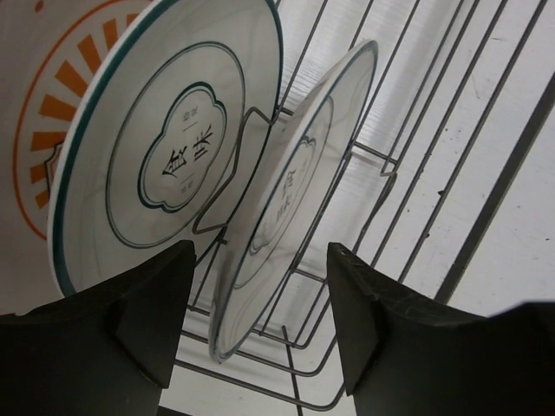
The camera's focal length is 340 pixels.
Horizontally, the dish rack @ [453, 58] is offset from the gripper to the right.
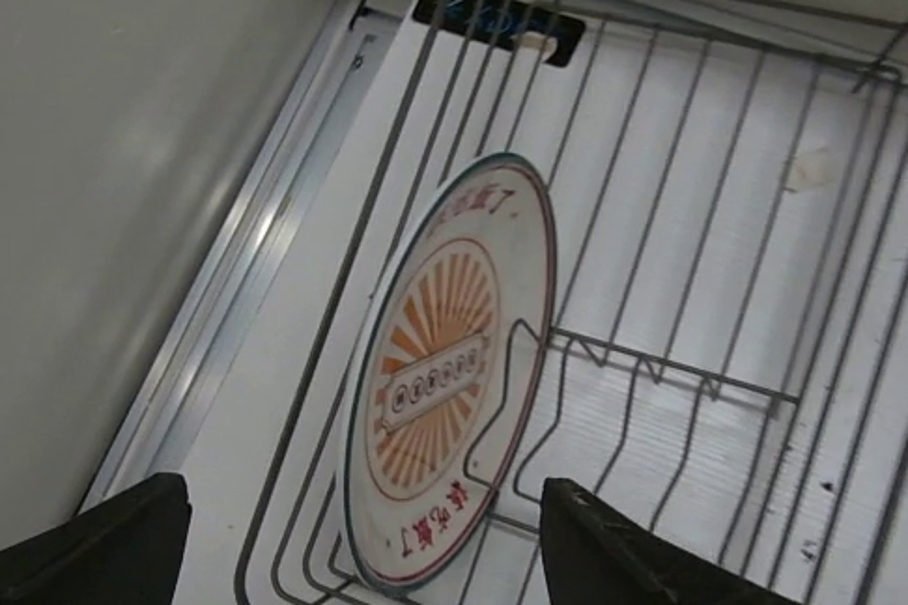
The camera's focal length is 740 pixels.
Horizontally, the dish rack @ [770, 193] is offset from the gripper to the right.
